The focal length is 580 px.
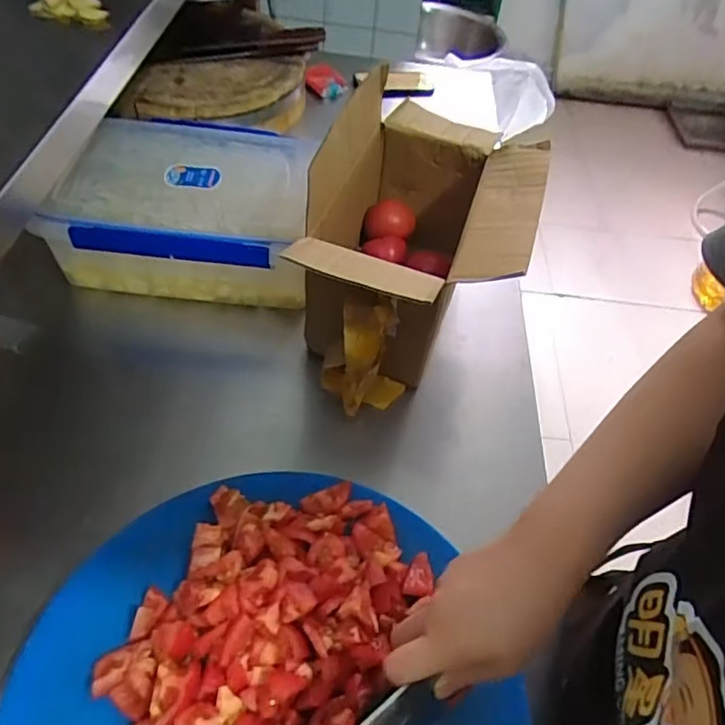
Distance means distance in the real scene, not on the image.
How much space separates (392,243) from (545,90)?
3.686 ft

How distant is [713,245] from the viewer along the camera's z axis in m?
0.322

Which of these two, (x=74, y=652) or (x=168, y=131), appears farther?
(x=168, y=131)

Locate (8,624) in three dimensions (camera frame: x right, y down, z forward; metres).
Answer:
(-0.317, 0.235, 0.519)

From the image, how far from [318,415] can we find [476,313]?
258 mm

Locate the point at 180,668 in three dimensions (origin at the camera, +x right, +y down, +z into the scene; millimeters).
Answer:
(-139, 235, 444)

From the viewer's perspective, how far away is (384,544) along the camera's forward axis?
543mm

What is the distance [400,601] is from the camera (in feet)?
1.671

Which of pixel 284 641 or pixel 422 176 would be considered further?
pixel 422 176

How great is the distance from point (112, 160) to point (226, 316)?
0.792 ft

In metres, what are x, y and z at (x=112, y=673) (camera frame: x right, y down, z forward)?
(-0.196, 0.244, 0.455)

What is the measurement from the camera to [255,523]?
529 mm

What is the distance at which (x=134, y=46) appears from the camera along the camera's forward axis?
1.144 metres

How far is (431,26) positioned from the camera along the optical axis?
1.913m

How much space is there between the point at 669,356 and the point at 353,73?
1.057 meters

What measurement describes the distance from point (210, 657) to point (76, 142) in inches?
26.28

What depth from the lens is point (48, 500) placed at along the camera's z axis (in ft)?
1.920

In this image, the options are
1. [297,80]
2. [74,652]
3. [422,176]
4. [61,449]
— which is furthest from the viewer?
[297,80]

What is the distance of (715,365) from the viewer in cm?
37.3

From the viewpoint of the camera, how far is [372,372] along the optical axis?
640mm

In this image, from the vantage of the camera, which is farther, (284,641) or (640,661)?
(284,641)

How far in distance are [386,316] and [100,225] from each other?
1.202 ft

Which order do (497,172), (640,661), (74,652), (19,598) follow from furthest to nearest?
(497,172) > (19,598) > (74,652) > (640,661)
